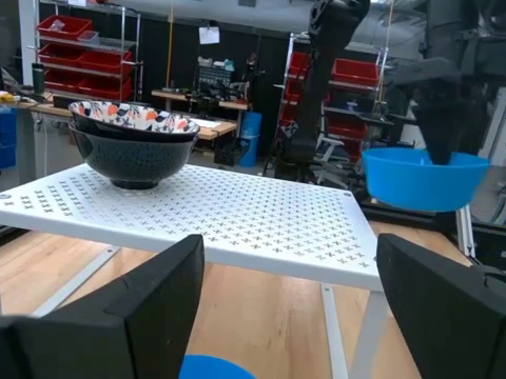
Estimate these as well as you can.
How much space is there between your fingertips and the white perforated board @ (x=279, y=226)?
182 mm.
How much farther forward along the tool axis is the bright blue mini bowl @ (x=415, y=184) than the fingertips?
205 mm.
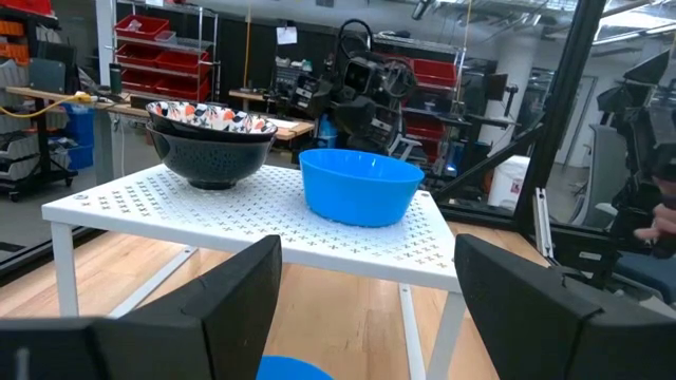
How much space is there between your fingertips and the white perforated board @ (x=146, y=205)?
231 mm.
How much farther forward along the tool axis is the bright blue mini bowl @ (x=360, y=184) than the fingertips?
162 mm.
